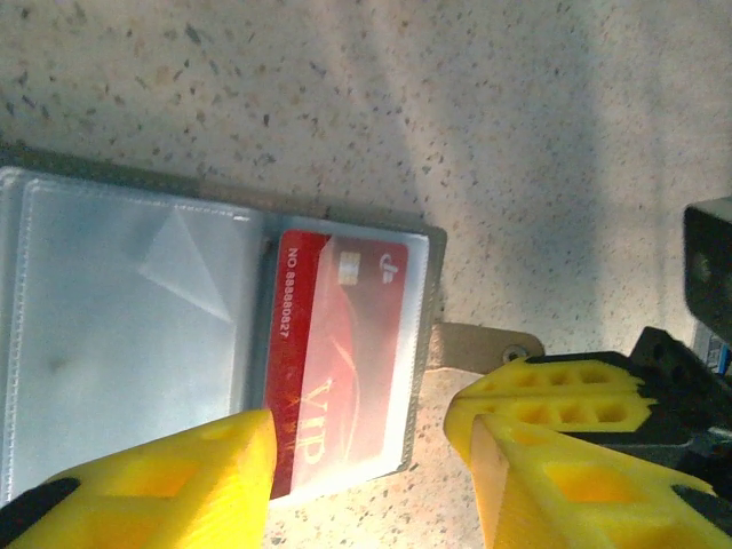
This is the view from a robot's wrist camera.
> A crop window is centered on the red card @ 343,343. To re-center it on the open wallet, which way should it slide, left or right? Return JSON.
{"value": "left"}
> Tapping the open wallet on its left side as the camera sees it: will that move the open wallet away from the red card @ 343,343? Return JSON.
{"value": "no"}
